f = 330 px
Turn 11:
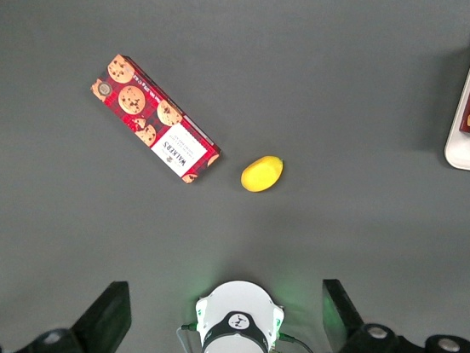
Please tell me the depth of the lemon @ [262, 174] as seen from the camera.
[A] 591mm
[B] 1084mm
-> [A]
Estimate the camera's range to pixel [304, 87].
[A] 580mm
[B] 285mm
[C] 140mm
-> [A]
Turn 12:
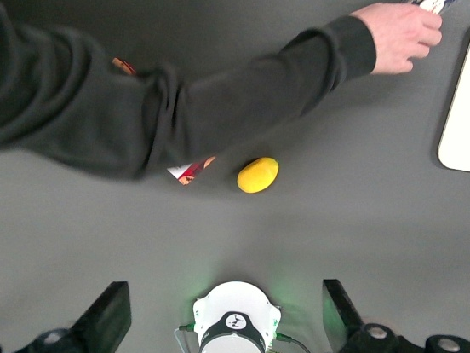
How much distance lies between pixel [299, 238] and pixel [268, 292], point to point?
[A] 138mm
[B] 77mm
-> [A]
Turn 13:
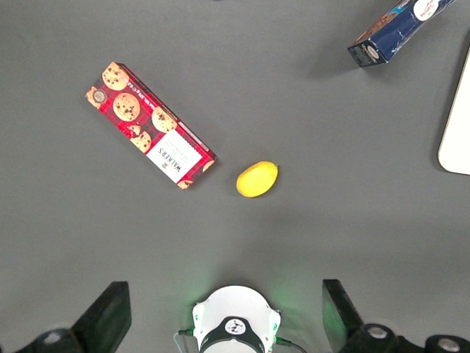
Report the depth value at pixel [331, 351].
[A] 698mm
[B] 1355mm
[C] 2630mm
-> [A]
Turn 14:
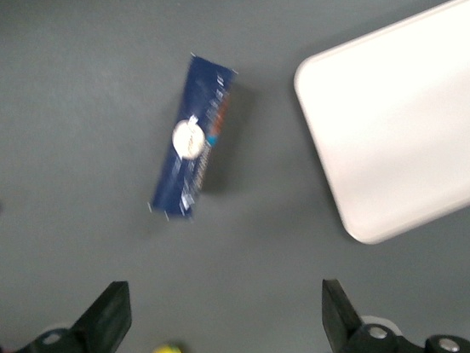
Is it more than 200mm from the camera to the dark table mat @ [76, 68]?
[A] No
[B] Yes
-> [B]
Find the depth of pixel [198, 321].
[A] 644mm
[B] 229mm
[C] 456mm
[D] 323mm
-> [C]
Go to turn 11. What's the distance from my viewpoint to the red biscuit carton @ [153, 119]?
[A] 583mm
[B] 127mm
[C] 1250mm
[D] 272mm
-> [A]
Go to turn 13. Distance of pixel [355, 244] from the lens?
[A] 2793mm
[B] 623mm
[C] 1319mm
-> [B]
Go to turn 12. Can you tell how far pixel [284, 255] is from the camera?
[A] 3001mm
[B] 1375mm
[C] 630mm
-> [C]
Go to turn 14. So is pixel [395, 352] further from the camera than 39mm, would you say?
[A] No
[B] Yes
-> [B]
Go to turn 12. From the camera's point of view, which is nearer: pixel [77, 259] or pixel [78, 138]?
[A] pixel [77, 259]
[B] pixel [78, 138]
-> [B]
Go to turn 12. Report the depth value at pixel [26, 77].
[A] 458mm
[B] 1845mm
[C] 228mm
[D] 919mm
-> [C]
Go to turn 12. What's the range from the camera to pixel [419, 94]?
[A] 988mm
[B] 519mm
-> [B]
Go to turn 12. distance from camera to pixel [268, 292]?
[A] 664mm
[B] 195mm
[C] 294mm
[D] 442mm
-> [A]
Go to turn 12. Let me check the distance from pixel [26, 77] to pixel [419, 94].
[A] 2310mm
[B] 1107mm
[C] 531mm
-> [C]
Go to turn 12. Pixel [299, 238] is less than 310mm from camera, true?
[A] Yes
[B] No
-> [B]
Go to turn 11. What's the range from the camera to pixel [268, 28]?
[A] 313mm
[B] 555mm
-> [B]
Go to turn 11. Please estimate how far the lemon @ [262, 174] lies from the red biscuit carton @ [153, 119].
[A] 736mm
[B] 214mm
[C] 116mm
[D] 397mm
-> [B]
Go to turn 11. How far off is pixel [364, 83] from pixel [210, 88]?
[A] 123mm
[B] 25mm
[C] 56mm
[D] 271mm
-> [D]
